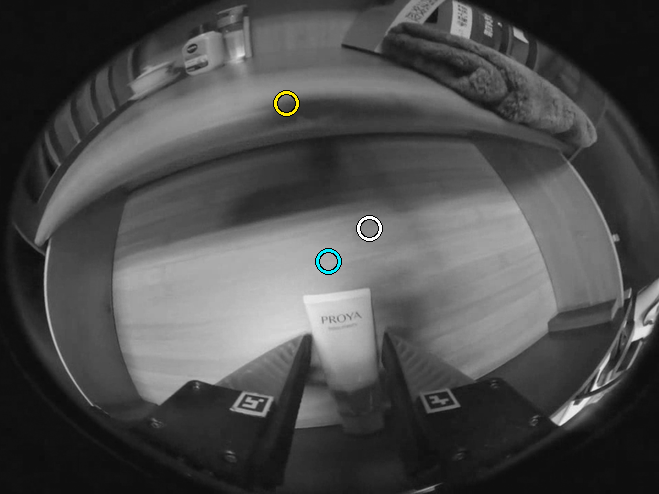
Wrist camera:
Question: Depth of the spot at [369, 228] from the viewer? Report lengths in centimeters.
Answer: Close to 18.9 centimetres.

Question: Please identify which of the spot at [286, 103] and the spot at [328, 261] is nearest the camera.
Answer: Going with the spot at [286, 103].

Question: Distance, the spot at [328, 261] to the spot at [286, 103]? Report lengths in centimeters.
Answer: About 13.3 centimetres, straight-line.

